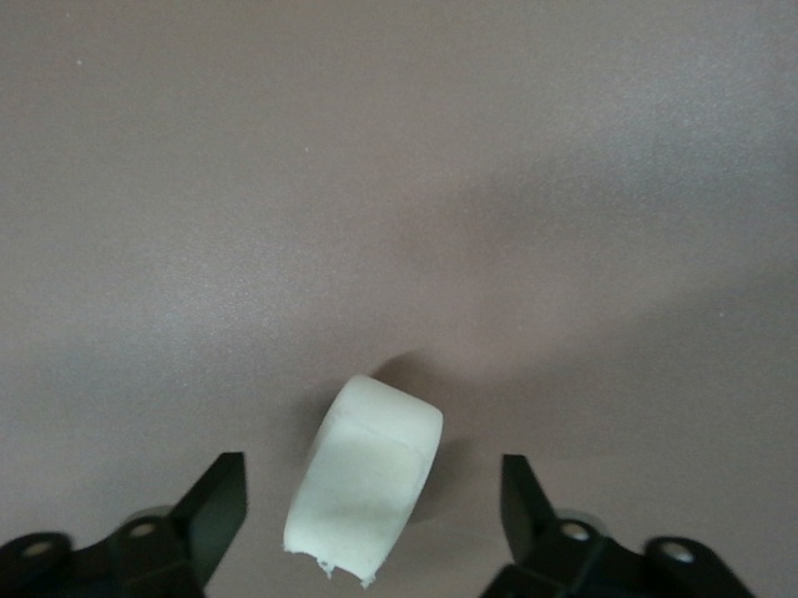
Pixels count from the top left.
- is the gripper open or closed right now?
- it's open
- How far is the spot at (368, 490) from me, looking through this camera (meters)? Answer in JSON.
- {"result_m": 0.147}
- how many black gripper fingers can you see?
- there are two black gripper fingers.
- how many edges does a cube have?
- twelve edges
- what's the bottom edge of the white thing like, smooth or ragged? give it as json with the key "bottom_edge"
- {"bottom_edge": "ragged"}
